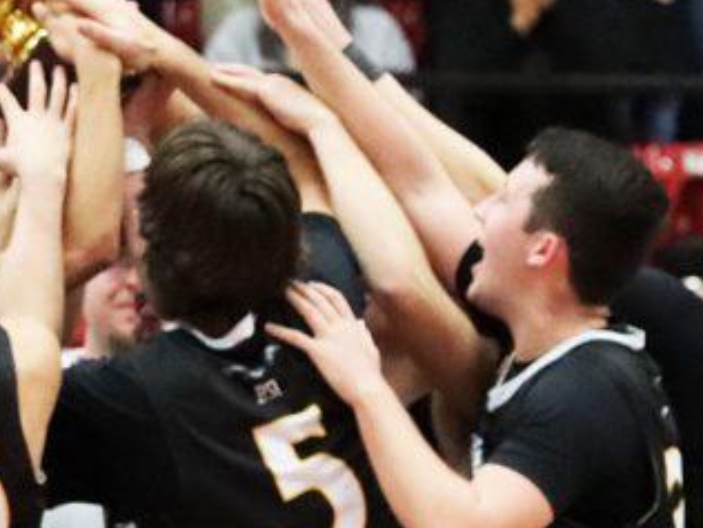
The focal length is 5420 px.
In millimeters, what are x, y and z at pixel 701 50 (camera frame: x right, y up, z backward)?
(1099, 670, -17005)

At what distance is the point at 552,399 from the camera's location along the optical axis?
860cm

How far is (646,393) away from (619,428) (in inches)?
6.0

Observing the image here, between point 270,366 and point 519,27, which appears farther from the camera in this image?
point 519,27

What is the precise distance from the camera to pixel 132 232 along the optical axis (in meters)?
9.89

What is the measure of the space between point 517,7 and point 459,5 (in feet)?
0.90

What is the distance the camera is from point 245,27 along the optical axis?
1595 cm

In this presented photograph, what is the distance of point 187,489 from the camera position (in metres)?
8.50

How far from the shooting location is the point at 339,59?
9.41 meters

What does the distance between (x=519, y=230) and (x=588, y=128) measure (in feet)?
21.5

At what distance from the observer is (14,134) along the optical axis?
896cm

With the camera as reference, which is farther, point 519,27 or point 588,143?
point 519,27

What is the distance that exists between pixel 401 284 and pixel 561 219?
1.32ft

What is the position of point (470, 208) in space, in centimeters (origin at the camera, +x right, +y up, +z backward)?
(21, 10, -953)

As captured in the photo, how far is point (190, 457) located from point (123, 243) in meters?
1.46

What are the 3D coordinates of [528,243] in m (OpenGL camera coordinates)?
(0.29, 0.03, -8.79)

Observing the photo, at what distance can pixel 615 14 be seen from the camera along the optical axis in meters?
16.5

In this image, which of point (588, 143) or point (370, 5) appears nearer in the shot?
point (588, 143)

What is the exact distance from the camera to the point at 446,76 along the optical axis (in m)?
14.7

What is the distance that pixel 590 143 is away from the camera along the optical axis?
29.2 ft

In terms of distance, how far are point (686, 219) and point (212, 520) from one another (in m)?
7.76
